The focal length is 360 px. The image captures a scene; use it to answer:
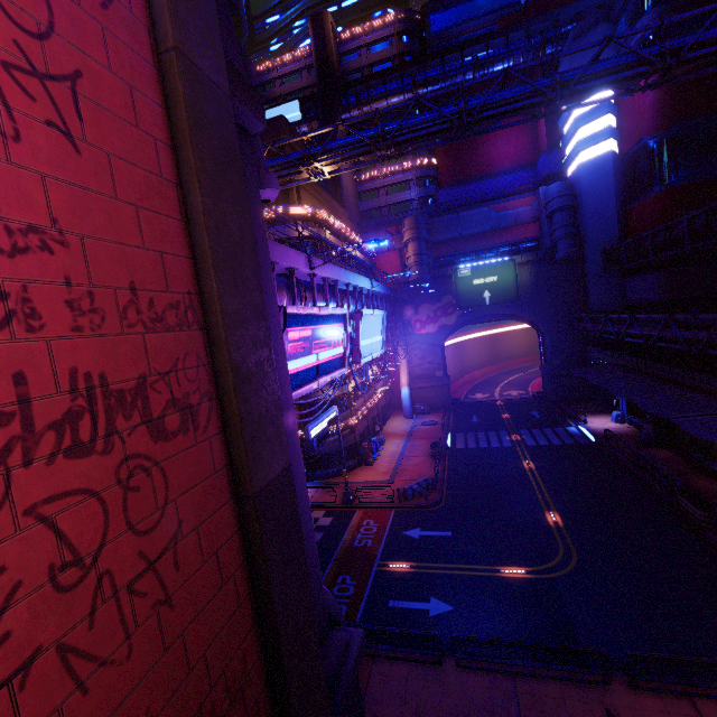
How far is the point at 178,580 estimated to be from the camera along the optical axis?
420cm

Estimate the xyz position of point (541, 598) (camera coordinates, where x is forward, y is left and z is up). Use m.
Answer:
(15.63, -7.99, -10.48)

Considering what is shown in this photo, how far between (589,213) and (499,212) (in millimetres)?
10074

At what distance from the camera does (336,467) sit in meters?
31.6

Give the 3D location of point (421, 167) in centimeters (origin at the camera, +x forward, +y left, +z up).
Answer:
(5562, -982, 2964)

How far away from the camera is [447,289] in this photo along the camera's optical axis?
47.1 metres

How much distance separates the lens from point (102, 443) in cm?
353

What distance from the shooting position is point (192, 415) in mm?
4703

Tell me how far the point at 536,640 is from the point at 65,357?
1779 centimetres

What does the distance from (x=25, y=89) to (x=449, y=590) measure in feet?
66.9

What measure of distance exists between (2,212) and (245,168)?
6323 mm

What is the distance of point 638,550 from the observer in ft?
58.0

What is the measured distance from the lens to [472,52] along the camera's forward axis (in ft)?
156

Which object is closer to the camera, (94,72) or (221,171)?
(94,72)

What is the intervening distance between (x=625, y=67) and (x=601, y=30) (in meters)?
28.3

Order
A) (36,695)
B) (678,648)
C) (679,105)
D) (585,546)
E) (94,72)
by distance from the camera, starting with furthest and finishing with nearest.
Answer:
(679,105) > (585,546) > (678,648) > (94,72) > (36,695)

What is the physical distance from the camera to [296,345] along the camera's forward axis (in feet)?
40.0

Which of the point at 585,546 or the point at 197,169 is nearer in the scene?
the point at 197,169

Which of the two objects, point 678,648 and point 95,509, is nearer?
point 95,509

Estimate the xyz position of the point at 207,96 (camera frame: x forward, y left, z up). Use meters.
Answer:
(5.30, 2.23, 3.87)

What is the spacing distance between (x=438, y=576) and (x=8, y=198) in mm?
20447

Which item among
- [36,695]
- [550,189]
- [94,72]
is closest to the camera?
[36,695]

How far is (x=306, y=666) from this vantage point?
6.14 m
